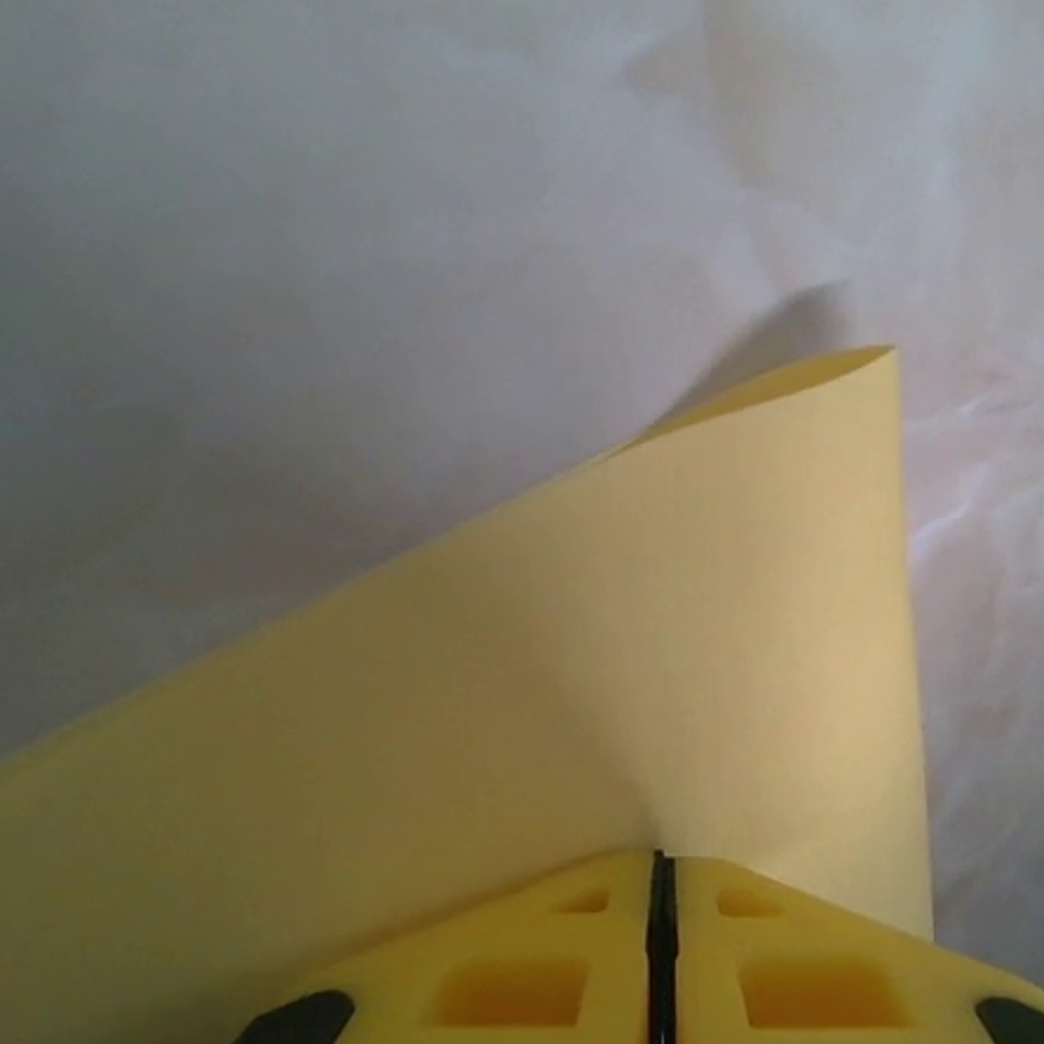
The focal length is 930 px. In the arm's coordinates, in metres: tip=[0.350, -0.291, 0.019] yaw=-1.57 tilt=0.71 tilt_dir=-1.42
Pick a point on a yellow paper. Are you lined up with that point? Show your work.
Yellow paper: at (660, 651)
Where the gripper would land, going straight down: (653, 891)
Gap right in the picture ≈ -0.001 m
Gap up in the picture ≈ 0.029 m
Picture right, in the arm's axes = (cos(yaw), sin(yaw)) = (cos(-1.57), sin(-1.57)) = (0.001, -1.000)
Picture up, in the arm's axes = (-sin(yaw), cos(yaw)) = (1.000, 0.001)
Move = gap right * picture right + gap up * picture up = -0.001 * (0.001, -1.000) + 0.029 * (1.000, 0.001) = (0.029, 0.001) m
New position = tip + move = (0.350, -0.291) + (0.029, 0.001) = (0.379, -0.290) m
Distance to move = sqrt(0.029^2 + 0.001^2) = 0.029 m
Lined up (within 0.02 m)? 0.029 >= 0.02, so no
